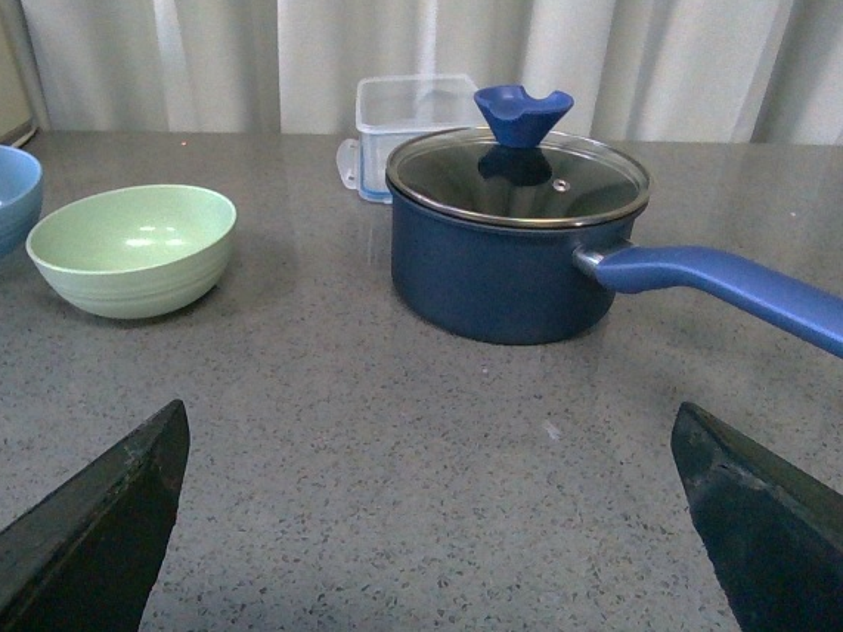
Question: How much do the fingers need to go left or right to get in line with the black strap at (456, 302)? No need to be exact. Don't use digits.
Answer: Not in this picture

